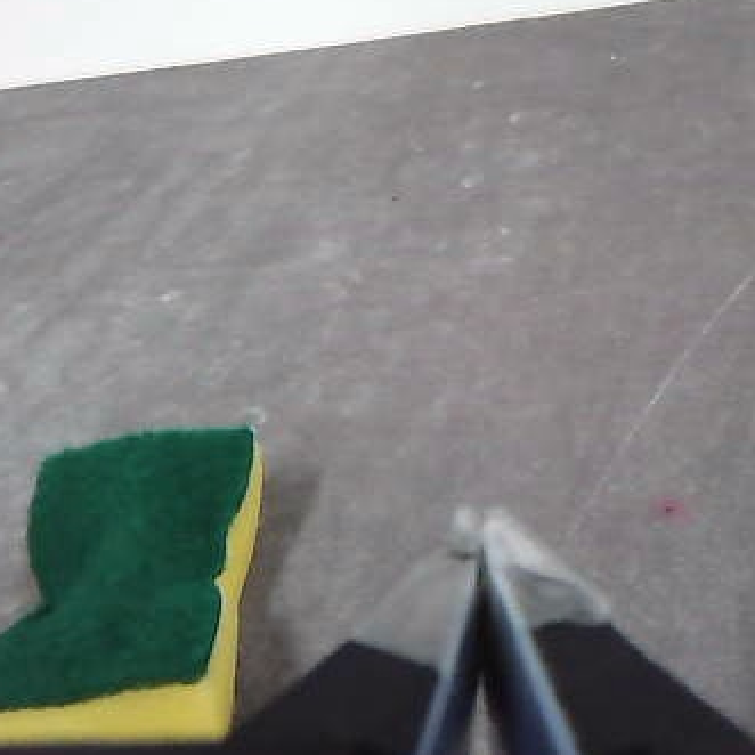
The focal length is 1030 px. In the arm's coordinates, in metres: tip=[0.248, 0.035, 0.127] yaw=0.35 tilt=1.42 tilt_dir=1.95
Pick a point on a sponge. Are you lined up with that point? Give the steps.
Sponge: pixel (142, 521)
Spot straight below the gripper: below the picture
Offset right in the picture ~ -0.107 m
Offset up in the picture ~ 0.123 m
Picture right, in the arm's axes = (cos(yaw), sin(yaw)) = (cos(0.35), sin(0.35)) = (0.939, 0.343)
Picture up, in the arm's axes = (-sin(yaw), cos(yaw)) = (-0.343, 0.939)
Move = offset right * picture right + offset up * picture up = -0.107 * (0.939, 0.343) + 0.123 * (-0.343, 0.939) = (-0.143, 0.079) m
New position = tip + move = (0.248, 0.035) + (-0.143, 0.079) = (0.105, 0.114) m
Length of the move = sqrt((-0.143)**2 + 0.079**2) = 0.163 m
Lined up (within 0.02 m)? 0.163 >= 0.02, so no
